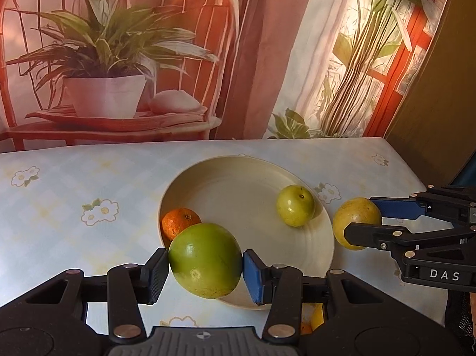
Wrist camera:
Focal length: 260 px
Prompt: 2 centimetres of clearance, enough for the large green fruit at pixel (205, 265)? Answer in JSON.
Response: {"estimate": false}

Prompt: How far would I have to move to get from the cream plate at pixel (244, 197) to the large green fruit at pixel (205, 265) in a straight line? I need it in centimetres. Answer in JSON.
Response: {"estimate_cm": 19.1}

